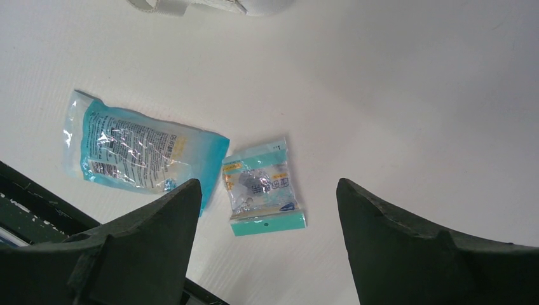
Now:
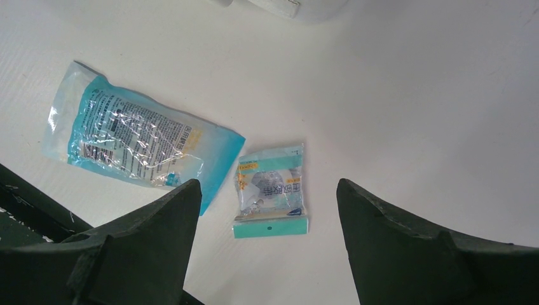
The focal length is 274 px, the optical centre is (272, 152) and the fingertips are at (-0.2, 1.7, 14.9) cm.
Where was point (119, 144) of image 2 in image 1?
[119, 158]
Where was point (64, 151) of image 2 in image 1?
[79, 169]
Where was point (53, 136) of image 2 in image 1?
[69, 158]
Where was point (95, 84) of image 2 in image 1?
[92, 108]
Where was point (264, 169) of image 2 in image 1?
[248, 168]
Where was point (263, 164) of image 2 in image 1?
[247, 163]
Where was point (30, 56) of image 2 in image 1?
[43, 92]
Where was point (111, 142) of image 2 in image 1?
[112, 157]
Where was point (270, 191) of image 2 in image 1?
[258, 188]
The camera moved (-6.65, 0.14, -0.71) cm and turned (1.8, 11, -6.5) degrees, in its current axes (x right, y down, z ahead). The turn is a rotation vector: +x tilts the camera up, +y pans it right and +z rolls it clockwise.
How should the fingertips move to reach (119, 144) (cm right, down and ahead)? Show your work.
Same point in image 1: (119, 158)
Lens distortion: small
Without the rotation = (119, 158) rotated by (-1.8, -11, 6.5) degrees = (41, 145)
Shift in x = 41 - 119 = -78 px
Pixels from centre = 41 - 272 = -231 px
Depth = (focal length * move right - pixels from centre * move ahead) / shift = (274 * (-6.65) - (-231) * (-0.71)) / (-78) = (-1822.1 - 164.01) / (-78) = -1986.11 / (-78) = 25.5 cm
Right of the camera = (x - centre x) * depth / focal length = (119 - 272) * 25.5 / 274 = -14.2 cm
Down from the camera = (y - centre y) * depth / focal length = (144 - 152) * 25.5 / 274 = -0.7 cm
Offset = (right, down, depth) - fingertips = (-14.2, -0.7, 25.5) - (-0.2, 1.7, 14.9) = (-14.0, -2.4, 10.6) cm
Between the fingers? no
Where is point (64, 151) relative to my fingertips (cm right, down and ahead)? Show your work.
Same point in image 1: (79, 169)
Lens distortion: small
Without the rotation = (79, 169) rotated by (-1.8, -11, 6.5) degrees = (-15, 152)
Shift in x = -15 - 64 = -79 px
Pixels from centre = -15 - 272 = -287 px
Depth = (focal length * move right - pixels from centre * move ahead) / shift = (274 * (-6.65) - (-287) * (-0.71)) / (-79) = (-1822.1 - 203.77) / (-79) = -2025.87 / (-79) = 25.6 cm
Right of the camera ≈ -19.6 cm
Down from the camera ≈ -0.1 cm
Offset = (right, down, depth) - fingertips = (-19.6, -0.1, 25.6) - (-0.2, 1.7, 14.9) = (-19.4, -1.8, 10.7) cm
Between the fingers? no
